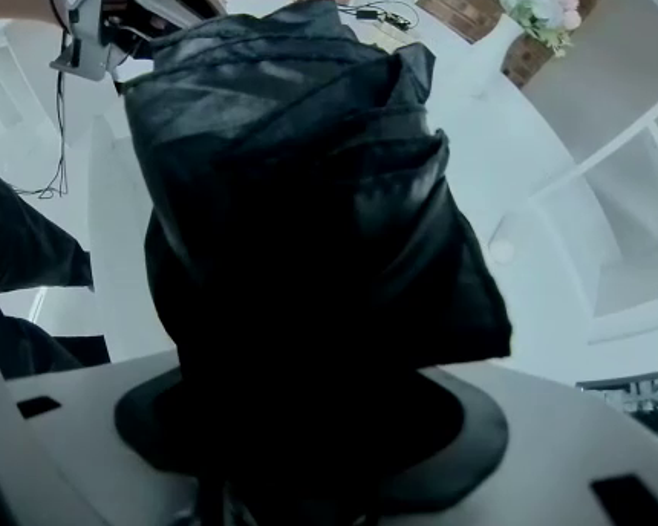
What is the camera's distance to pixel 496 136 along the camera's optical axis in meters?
0.385

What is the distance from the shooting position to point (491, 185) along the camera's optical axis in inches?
11.96

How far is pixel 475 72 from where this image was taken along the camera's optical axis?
0.371 metres

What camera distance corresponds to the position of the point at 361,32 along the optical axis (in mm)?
373

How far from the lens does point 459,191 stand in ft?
0.873

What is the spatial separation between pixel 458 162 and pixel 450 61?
501 mm

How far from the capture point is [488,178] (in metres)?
0.308

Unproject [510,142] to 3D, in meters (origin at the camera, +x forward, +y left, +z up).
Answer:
(0.404, -0.413, 0.253)

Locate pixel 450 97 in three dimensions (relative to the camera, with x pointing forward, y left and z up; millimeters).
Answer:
(376, -259, 332)

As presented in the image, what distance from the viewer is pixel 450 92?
0.385 meters

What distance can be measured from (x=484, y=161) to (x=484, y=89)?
26.8 centimetres

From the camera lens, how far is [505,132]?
1.372ft

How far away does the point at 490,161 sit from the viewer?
332 millimetres

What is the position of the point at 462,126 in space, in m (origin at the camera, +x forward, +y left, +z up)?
(0.342, -0.246, 0.237)
